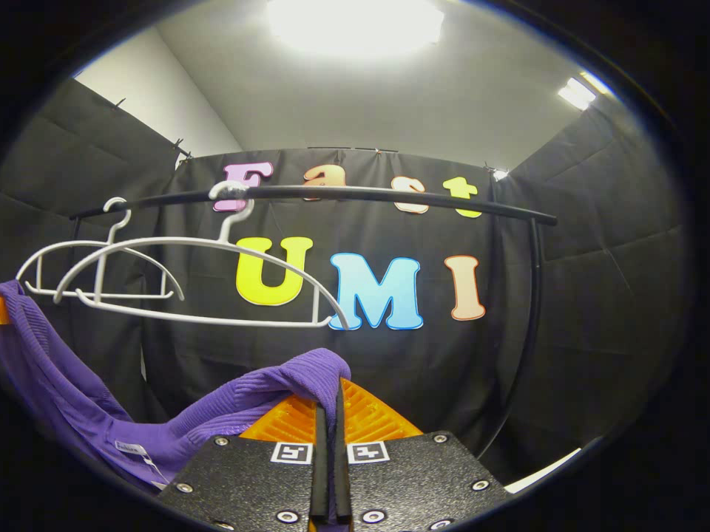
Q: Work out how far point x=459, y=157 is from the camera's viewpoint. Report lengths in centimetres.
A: Somewhere near 248.7 centimetres.
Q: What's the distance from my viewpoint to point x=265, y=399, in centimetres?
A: Its depth is about 11.0 centimetres.
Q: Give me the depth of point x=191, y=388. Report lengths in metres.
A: About 0.598 metres.
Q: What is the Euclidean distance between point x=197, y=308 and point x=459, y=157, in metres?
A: ~3.127 metres
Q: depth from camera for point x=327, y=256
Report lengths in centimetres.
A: Close to 88.2 centimetres.
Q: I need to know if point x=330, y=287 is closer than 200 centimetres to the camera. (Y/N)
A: Y
